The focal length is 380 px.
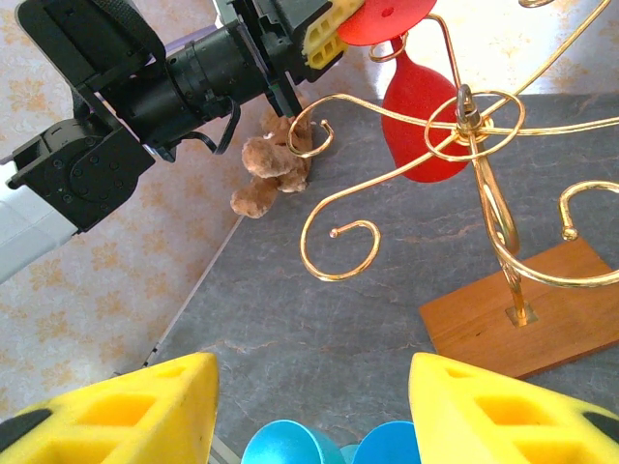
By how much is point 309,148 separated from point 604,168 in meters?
0.485

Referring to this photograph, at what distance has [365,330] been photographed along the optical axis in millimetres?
540

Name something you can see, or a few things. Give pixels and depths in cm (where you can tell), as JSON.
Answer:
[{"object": "wine glass rack", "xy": [537, 314]}, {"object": "brown plush toy", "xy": [271, 169], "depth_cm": 64.4}]

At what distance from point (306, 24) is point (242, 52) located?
0.162 feet

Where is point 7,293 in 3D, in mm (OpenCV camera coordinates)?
(-482, 102, 589)

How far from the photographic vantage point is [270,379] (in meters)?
0.570

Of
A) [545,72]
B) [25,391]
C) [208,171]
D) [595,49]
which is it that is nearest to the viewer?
[595,49]

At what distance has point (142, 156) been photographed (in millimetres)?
281

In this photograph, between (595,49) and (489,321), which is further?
(595,49)

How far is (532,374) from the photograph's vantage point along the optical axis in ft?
1.334

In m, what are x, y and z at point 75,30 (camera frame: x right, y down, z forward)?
(-0.152, -0.127, 0.239)

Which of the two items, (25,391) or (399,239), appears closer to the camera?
(399,239)

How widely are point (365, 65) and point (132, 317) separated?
68.9 centimetres

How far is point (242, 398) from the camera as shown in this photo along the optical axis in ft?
1.885

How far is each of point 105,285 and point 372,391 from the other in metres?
0.521

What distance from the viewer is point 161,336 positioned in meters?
0.767

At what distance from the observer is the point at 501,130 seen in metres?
0.202

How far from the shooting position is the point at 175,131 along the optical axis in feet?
0.985
